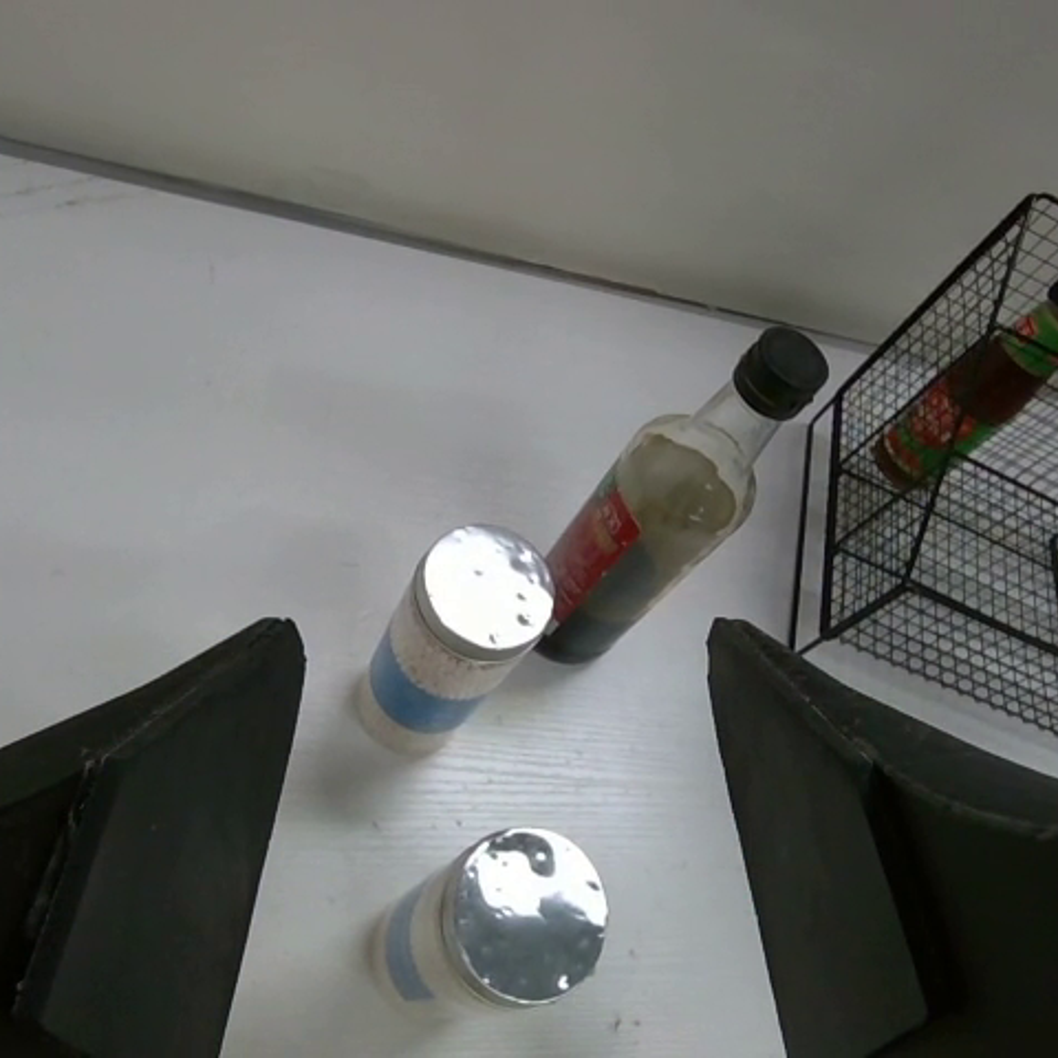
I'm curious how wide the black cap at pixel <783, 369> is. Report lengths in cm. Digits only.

3.3

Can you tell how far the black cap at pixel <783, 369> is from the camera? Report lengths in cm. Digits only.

32.1

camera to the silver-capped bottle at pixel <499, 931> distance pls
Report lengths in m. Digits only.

0.281

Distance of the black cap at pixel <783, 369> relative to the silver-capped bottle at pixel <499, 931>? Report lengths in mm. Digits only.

222

